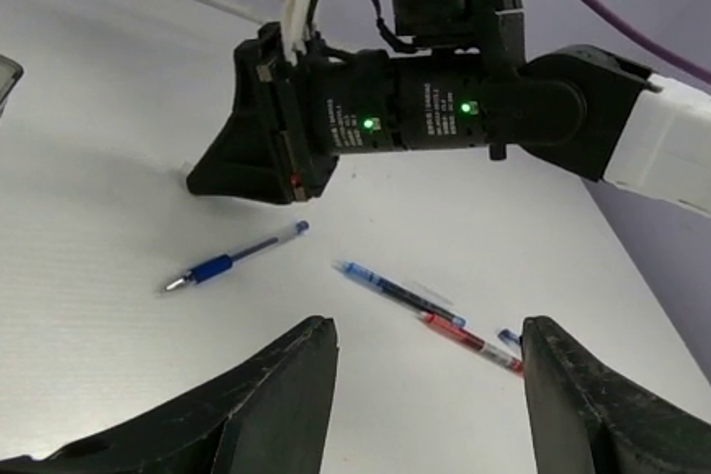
[request] How far does the hand need to go straight ahead to be even with the blue pen at (216, 265) in millimetres?
[reply] 166 mm.
[request] Whether the blue pen at (216, 265) is to the gripper's right.
[reply] No.
[request] What's the along-axis gap between the gripper tips and the red pen at (438, 322) in millimetres?
[reply] 201 mm.
